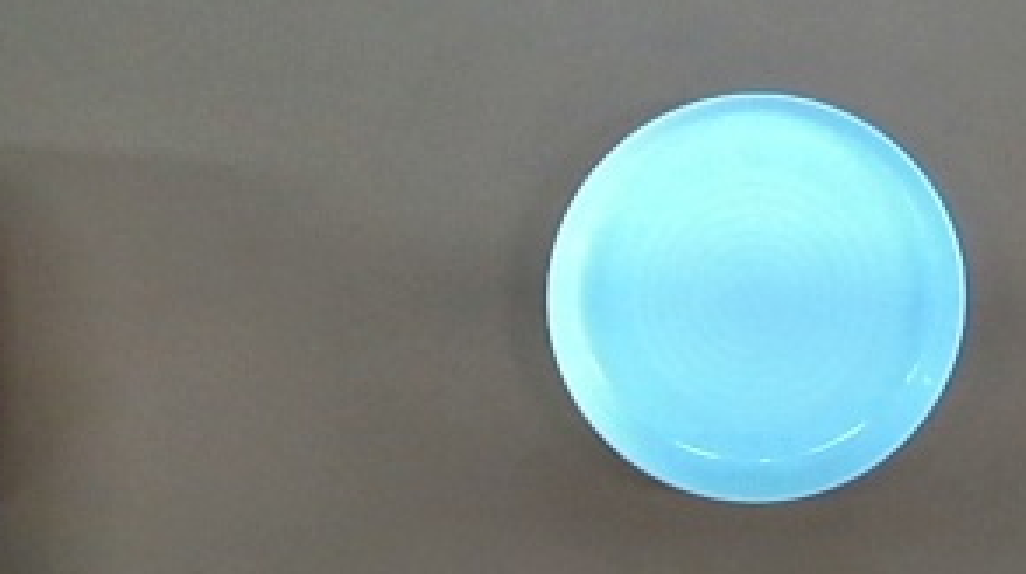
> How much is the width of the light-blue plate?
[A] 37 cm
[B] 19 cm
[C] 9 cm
[B] 19 cm
